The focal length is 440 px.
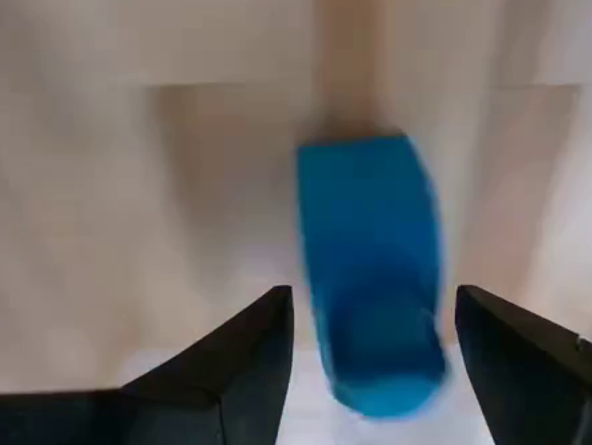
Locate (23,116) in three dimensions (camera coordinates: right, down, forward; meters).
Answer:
(-0.065, -0.026, 0.112)

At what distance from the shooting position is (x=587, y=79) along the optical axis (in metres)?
0.109

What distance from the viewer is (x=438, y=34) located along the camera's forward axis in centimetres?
10.2

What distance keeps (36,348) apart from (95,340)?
0.068ft

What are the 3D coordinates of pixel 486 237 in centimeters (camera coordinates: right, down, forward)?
(6.4, 0.5, 14.1)

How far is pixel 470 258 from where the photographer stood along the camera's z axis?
146mm

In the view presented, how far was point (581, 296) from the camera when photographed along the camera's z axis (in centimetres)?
16.1

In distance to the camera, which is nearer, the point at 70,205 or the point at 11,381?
the point at 70,205

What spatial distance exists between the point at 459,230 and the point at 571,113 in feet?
0.154

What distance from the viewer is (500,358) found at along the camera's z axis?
0.261ft

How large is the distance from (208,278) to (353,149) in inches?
2.63

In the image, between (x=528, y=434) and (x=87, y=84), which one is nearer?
(x=528, y=434)

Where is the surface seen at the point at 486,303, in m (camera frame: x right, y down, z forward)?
(0.041, 0.017, 0.089)

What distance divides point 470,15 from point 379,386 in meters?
0.086

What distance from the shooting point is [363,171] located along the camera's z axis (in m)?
0.105

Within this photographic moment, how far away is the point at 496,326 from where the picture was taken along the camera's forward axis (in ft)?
0.263

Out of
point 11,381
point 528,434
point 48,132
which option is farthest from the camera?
point 11,381

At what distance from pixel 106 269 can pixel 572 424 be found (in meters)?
0.130

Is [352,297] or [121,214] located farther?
[121,214]

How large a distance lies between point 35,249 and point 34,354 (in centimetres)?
5.2

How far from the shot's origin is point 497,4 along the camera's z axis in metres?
0.098

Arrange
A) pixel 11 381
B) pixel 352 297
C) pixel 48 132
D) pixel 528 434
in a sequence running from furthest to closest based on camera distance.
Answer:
pixel 11 381
pixel 48 132
pixel 352 297
pixel 528 434

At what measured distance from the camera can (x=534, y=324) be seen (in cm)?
7.8
